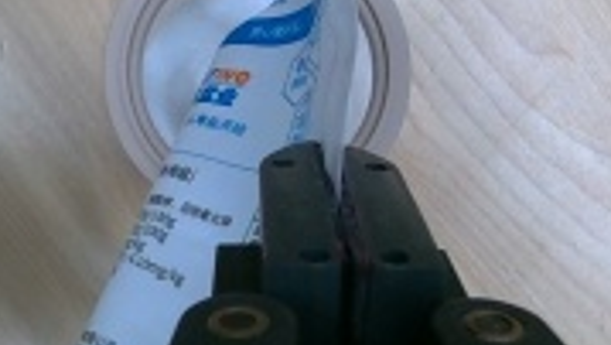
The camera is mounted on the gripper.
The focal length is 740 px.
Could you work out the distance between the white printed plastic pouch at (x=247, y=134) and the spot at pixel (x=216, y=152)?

It's about 0.7 cm.

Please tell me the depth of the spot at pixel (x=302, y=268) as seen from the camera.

About 8.1 cm.

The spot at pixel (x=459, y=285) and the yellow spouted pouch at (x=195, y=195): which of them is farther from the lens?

No yellow spouted pouch in view, so I can't say.

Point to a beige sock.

I can't spot any beige sock.

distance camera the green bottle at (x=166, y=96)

I can't spot any green bottle.

